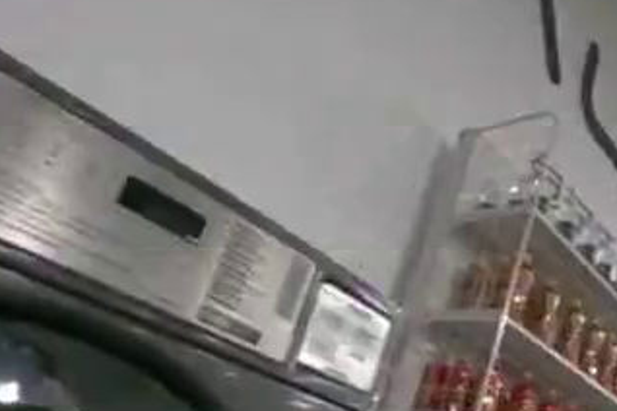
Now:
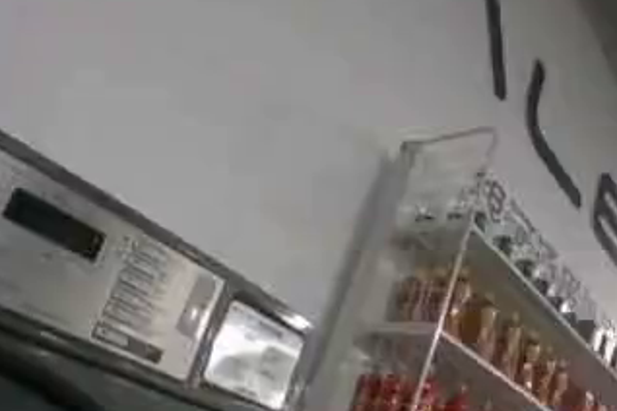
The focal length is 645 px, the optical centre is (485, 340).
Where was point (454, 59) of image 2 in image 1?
[509, 45]
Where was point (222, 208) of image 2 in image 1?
[290, 202]
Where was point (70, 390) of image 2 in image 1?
[180, 372]
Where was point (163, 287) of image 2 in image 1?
[261, 270]
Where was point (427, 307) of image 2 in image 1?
[491, 294]
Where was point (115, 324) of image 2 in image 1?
[218, 307]
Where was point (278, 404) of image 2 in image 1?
[368, 386]
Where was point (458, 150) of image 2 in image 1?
[516, 136]
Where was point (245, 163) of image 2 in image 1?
[310, 158]
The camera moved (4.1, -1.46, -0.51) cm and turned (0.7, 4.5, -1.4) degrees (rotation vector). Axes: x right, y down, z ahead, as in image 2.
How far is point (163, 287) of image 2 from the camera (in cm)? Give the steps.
Match in image 1: (261, 270)
Lens distortion: small
With the camera's turn undone = (261, 270) rotated by (-0.7, -4.5, 1.4) degrees = (205, 270)
Parallax in x = 205 − 163 = 42 px
Pixels from centre = 205 − 485 = -280 px
Depth = (focal length × move right − pixels from centre × move ahead) / parallax = (645 × 4.1 − (-280) × (-0.51)) / 42 = (2644.5 − 142.8) / 42 = 2501.7 / 42 = 59.6 cm
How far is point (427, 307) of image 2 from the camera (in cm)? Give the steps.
Match in image 1: (491, 294)
Lens distortion: small
With the camera's turn undone = (491, 294) rotated by (-0.7, -4.5, 1.4) degrees = (441, 301)
Parallax in x = 441 − 427 = 14 px
Pixels from centre = 441 − 485 = -44 px
Depth = (focal length × move right − pixels from centre × move ahead) / parallax = (645 × 4.1 − (-44) × (-0.51)) / 14 = (2644.5 − 22.44) / 14 = 2622.06 / 14 = 187.3 cm
